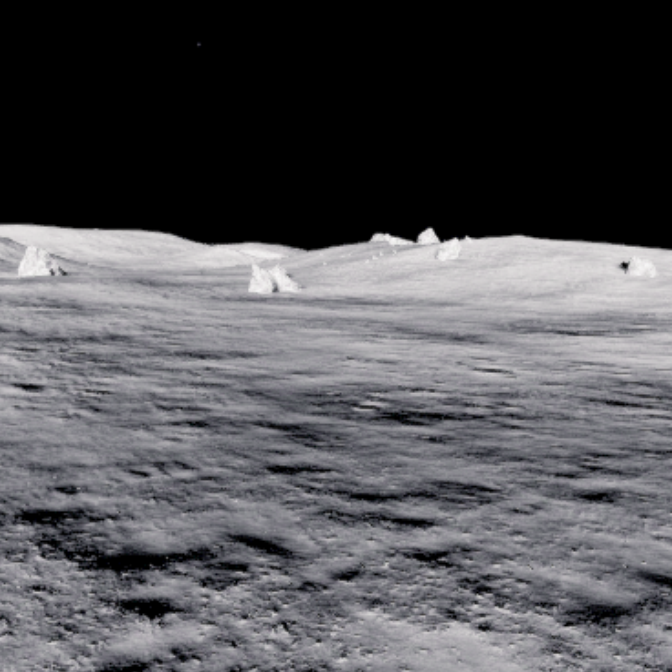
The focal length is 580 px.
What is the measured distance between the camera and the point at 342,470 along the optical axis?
38.9 feet

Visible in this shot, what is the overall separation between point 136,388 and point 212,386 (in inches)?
91.1

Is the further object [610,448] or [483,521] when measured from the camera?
[610,448]

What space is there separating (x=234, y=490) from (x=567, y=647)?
5857mm

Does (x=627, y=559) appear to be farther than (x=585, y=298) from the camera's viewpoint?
No

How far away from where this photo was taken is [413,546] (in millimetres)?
8753

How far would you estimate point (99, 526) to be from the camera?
9.10m

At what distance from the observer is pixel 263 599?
7.34m

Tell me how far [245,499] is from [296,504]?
0.88 meters

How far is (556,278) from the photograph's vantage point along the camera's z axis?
67.5m

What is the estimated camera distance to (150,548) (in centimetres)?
849

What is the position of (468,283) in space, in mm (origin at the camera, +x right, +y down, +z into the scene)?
(15493, -6270, 67212)

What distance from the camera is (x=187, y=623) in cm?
685

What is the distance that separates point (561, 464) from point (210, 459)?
7256mm

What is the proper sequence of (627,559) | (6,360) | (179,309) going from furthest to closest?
(179,309) → (6,360) → (627,559)

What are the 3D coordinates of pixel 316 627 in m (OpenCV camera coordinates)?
(-0.19, 3.09, 6.84)

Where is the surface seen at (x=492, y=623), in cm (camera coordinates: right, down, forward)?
(176, 315, 698)

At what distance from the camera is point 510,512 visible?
10075 millimetres

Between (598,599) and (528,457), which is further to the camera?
(528,457)

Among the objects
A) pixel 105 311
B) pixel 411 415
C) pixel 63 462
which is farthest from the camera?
pixel 105 311

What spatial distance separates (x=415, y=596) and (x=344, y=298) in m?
53.3

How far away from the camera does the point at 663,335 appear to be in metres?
38.2

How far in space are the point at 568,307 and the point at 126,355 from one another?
4195 cm
